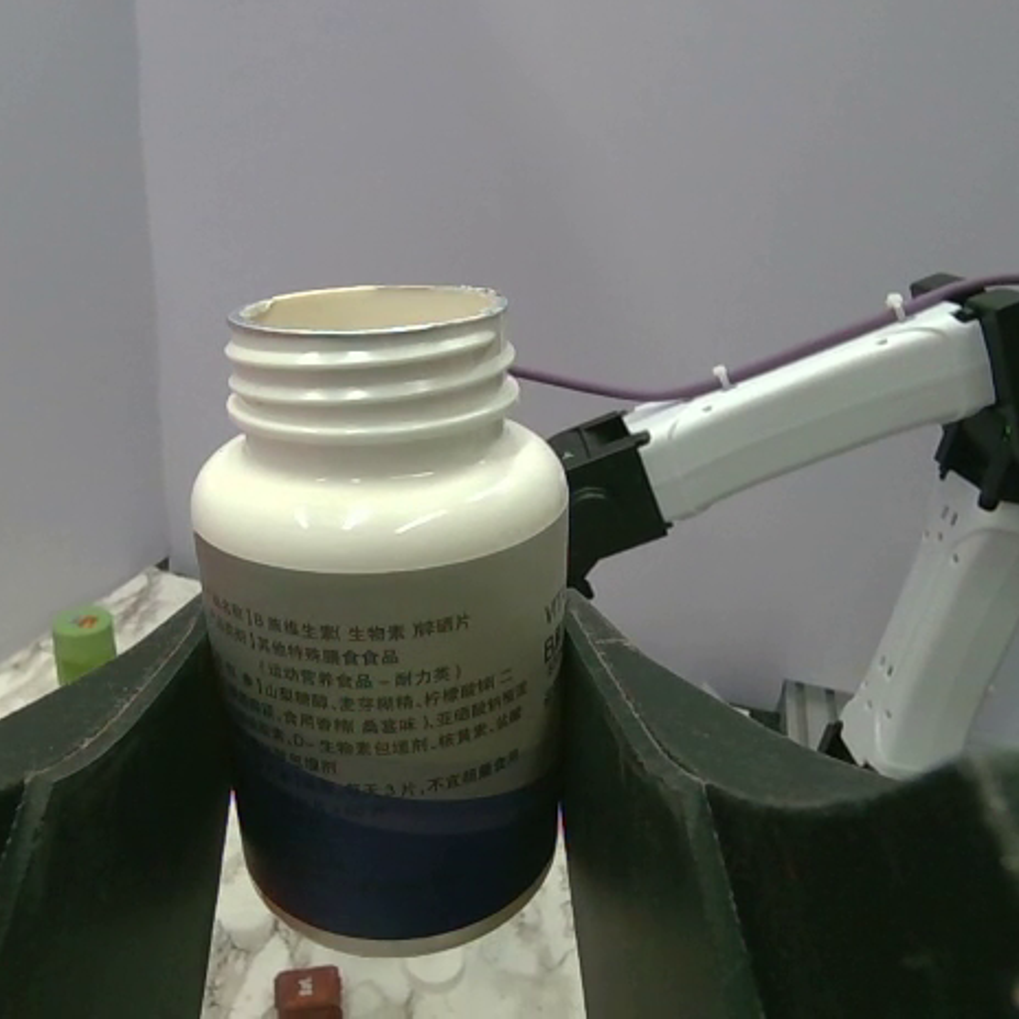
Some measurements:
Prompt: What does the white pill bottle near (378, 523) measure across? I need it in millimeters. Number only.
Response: 45

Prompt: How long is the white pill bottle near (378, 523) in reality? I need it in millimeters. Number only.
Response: 89

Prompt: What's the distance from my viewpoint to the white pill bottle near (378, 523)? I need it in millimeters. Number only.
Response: 93

